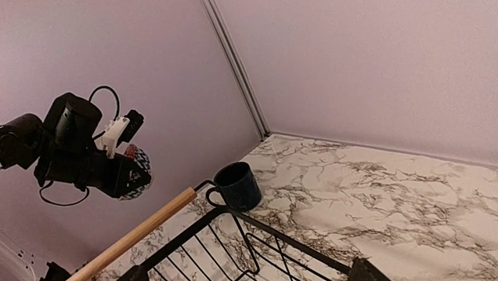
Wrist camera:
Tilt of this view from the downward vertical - 66°
